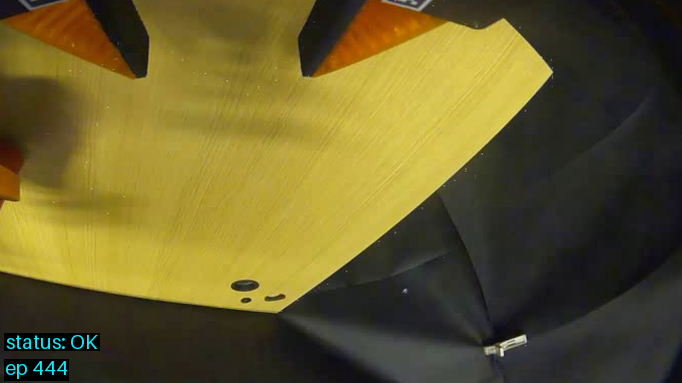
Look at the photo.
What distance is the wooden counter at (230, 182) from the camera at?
Around 37.5 centimetres
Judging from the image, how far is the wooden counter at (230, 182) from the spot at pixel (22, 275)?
Around 50.6 centimetres
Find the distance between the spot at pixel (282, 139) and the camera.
Around 34.4 centimetres
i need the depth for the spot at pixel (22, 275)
Around 39.1 centimetres
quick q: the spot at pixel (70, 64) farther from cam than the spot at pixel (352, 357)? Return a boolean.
False
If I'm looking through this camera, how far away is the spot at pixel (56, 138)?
Around 24.6 centimetres
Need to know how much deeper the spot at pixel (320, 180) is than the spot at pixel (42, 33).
Around 34.0 centimetres
